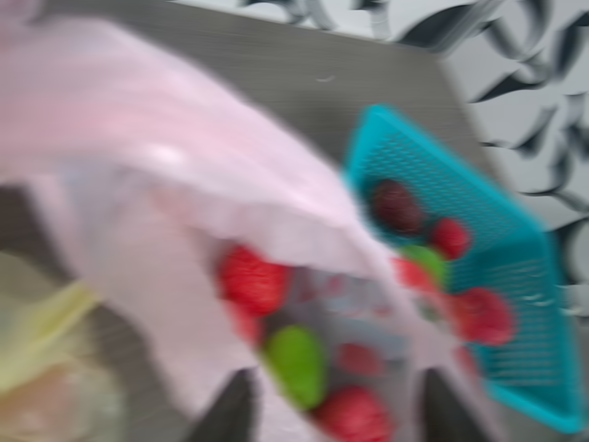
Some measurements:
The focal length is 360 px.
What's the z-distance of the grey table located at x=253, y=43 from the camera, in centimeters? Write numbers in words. fifty-four centimetres
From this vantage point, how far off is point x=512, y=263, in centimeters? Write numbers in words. fifty-three centimetres
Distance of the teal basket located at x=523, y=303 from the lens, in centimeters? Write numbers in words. forty-nine centimetres
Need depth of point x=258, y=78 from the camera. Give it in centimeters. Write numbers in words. fifty-one centimetres
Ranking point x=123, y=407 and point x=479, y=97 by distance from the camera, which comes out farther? point x=479, y=97
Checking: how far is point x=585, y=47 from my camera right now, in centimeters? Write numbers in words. sixty-one centimetres
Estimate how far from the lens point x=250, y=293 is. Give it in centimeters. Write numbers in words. thirty-one centimetres
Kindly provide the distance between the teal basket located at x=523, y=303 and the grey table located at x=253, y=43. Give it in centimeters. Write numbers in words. fifty-four centimetres
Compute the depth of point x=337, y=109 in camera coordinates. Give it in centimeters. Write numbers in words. fifty-seven centimetres
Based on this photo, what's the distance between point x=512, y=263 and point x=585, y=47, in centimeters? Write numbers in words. forty-four centimetres
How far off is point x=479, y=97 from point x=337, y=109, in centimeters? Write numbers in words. forty-five centimetres
